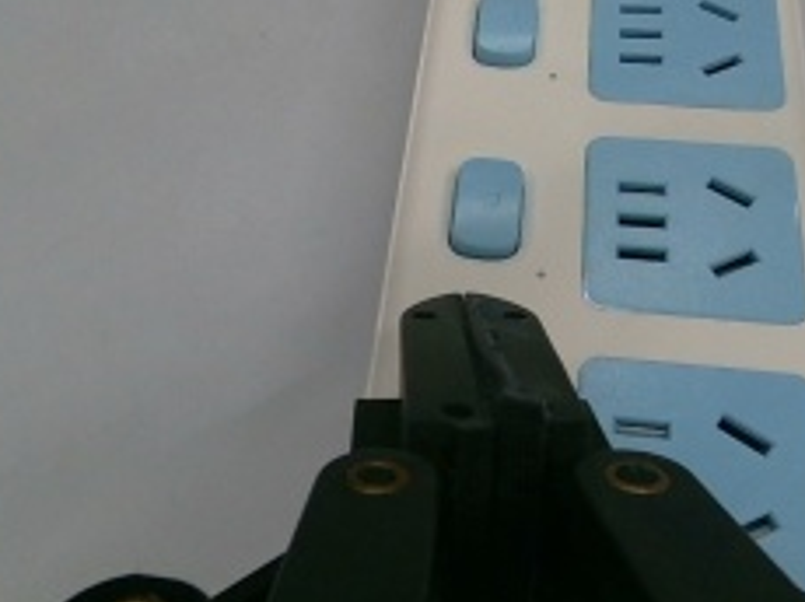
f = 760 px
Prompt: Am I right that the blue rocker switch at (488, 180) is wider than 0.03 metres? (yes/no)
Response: no

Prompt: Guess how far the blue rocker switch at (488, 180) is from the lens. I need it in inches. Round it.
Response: 5 inches

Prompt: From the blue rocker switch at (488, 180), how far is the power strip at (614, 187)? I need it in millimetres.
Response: 21 millimetres

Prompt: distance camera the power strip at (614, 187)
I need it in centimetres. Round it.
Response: 13 centimetres

